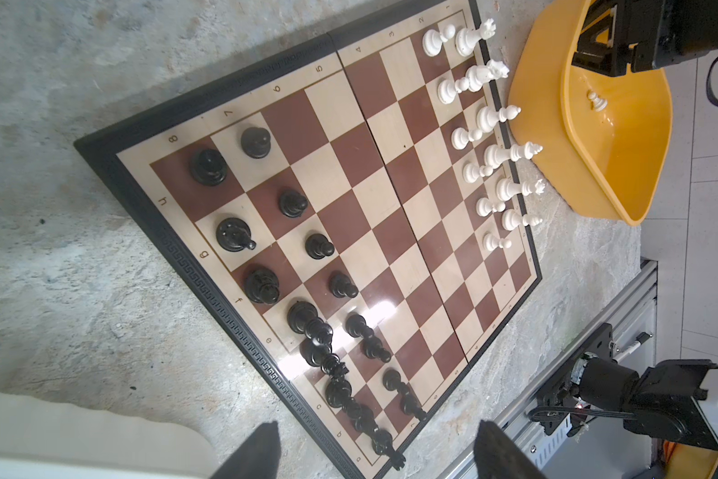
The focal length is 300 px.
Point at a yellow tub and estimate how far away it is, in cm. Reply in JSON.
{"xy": [590, 165], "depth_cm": 28.8}
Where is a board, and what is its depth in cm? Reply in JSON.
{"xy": [343, 99], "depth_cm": 20.1}
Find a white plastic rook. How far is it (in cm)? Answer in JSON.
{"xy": [512, 220], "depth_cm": 29.9}
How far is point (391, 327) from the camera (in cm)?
24.7
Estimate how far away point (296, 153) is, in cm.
18.9
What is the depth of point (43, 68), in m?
0.140
